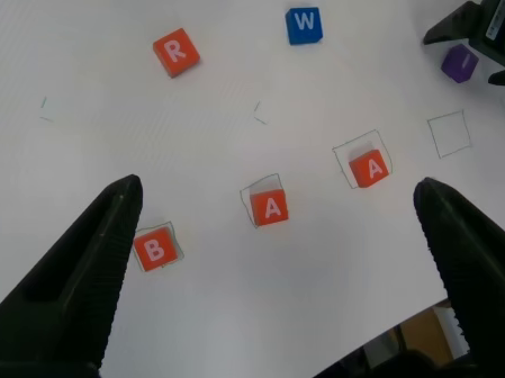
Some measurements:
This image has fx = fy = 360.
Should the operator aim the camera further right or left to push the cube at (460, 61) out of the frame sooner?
left

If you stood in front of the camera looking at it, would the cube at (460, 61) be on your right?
no

